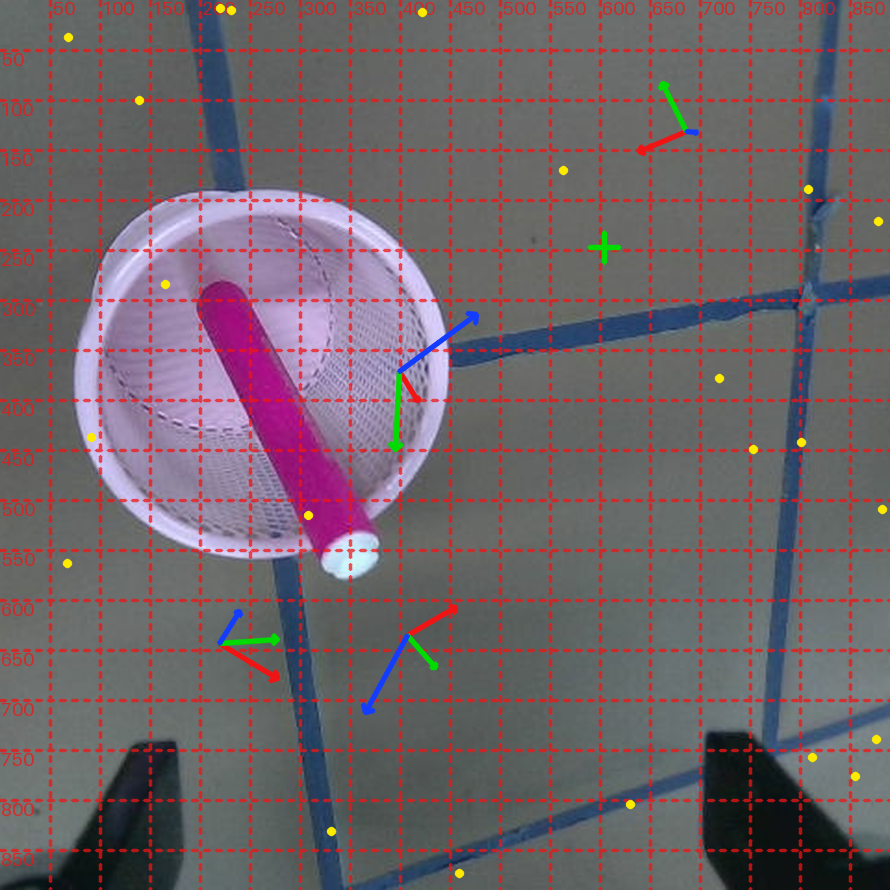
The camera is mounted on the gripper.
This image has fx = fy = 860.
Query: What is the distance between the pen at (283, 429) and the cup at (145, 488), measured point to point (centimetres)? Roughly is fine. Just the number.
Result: 4
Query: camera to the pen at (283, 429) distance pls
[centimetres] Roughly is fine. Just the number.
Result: 22
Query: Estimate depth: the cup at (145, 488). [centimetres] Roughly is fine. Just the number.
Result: 21
